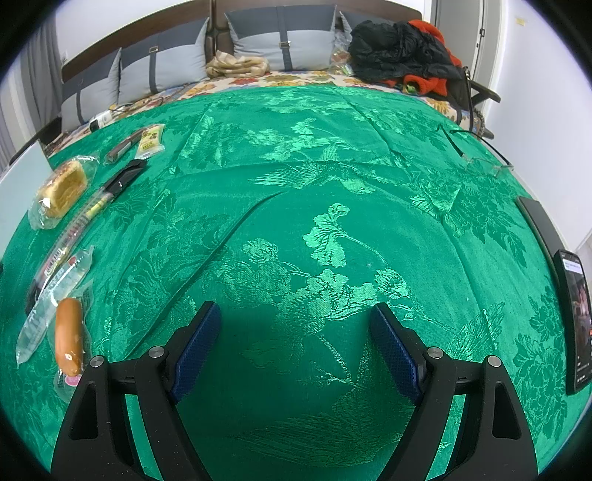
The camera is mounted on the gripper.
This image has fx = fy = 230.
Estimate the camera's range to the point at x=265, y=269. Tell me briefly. I'd say 5.4 inches.
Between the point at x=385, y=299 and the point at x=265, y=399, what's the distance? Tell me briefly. About 3.4 inches.
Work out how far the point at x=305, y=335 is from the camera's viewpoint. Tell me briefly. Around 4.5 inches.
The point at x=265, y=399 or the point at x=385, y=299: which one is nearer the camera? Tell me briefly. The point at x=265, y=399 is closer to the camera.
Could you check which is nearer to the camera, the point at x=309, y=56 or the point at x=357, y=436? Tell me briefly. The point at x=357, y=436 sits closer.
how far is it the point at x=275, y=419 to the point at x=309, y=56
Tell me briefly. About 51.6 inches.
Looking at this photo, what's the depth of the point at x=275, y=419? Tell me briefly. About 3.3 inches from the camera.
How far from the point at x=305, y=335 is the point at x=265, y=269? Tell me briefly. Approximately 1.8 inches.
